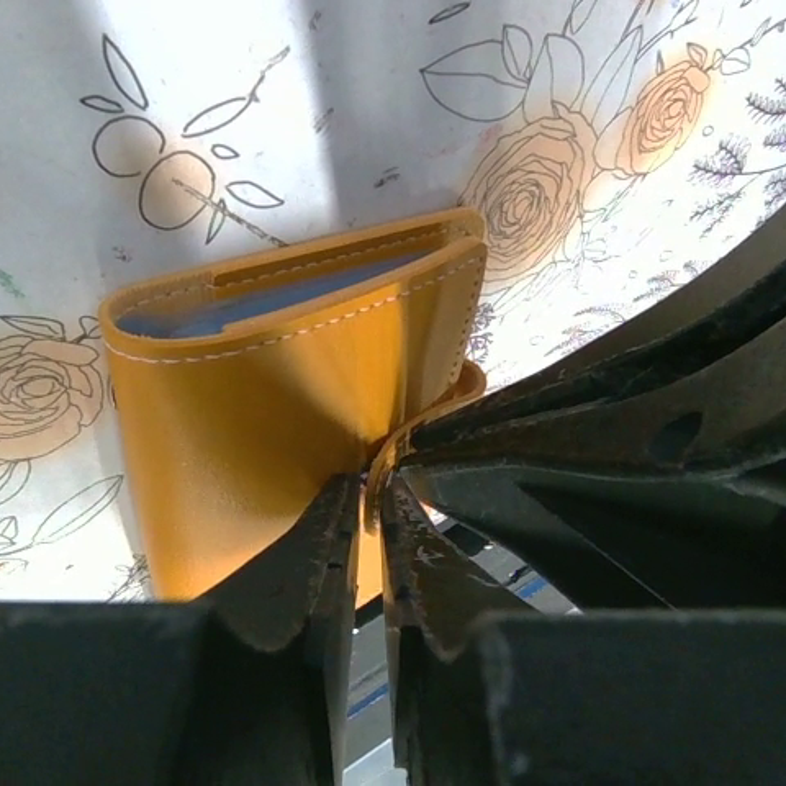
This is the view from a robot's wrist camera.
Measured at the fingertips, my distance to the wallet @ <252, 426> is 38mm.
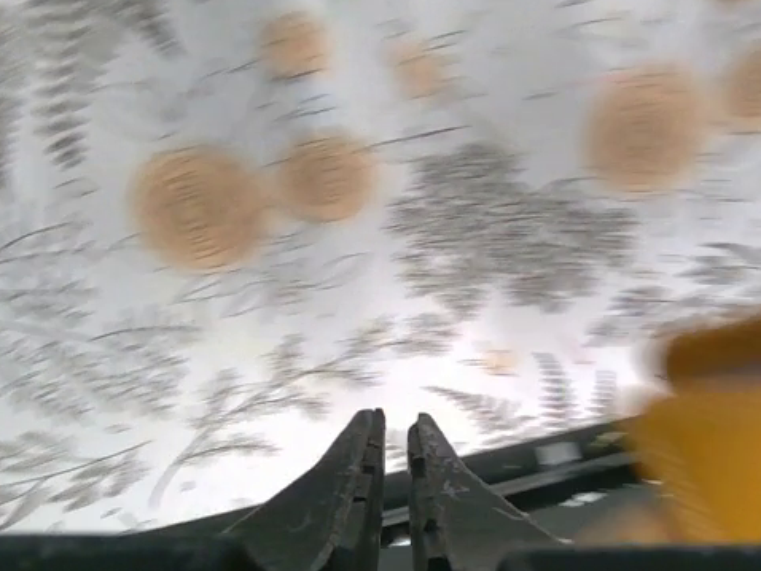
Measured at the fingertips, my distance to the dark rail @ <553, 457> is 149mm.
